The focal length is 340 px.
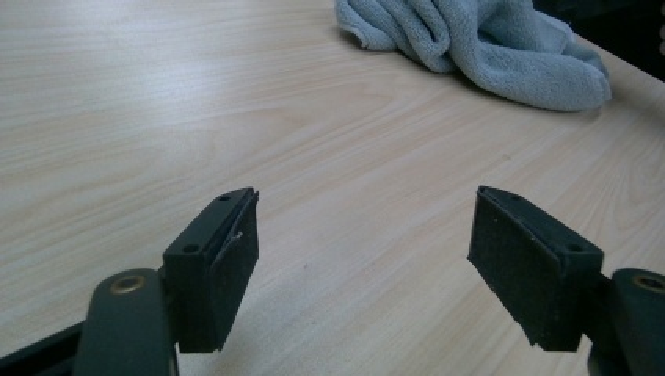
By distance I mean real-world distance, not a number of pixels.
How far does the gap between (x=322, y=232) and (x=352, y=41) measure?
0.208 metres

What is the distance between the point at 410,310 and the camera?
0.153 m

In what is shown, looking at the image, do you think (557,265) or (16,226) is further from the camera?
(16,226)

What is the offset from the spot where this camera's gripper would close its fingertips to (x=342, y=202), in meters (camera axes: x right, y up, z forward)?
(-0.004, 0.000, 0.070)

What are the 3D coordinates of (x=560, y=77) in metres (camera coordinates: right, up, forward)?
(0.198, 0.096, 0.293)

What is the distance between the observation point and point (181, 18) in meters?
0.260

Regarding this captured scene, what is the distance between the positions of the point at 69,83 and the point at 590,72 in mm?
384

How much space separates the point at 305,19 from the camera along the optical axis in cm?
31.0

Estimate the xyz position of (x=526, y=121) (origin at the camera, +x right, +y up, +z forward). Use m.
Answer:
(0.167, 0.058, 0.293)

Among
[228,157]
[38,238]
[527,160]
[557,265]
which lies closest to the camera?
[557,265]

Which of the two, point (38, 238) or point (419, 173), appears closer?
point (38, 238)

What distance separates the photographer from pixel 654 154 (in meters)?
0.312

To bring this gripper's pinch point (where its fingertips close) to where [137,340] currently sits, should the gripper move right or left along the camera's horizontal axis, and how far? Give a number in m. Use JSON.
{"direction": "left", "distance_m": 0.039}

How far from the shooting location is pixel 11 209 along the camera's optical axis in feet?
0.450

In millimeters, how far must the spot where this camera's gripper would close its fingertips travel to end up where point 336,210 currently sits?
66

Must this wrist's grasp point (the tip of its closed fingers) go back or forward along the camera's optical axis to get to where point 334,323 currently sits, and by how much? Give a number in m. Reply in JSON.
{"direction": "forward", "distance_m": 0.028}

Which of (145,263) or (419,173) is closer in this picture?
(145,263)

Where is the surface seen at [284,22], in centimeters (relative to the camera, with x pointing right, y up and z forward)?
(-4.2, 14.5, 29.6)

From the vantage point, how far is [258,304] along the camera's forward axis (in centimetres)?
13.8

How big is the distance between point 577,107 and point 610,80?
0.544 ft

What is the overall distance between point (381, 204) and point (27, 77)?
204 mm

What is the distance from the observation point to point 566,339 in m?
0.071

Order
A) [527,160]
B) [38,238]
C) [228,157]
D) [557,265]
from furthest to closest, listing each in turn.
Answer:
1. [527,160]
2. [228,157]
3. [38,238]
4. [557,265]

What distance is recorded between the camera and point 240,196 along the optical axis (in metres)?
0.093

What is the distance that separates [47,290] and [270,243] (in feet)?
0.273

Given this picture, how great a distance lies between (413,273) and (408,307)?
0.018 m

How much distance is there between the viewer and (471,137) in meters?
0.256
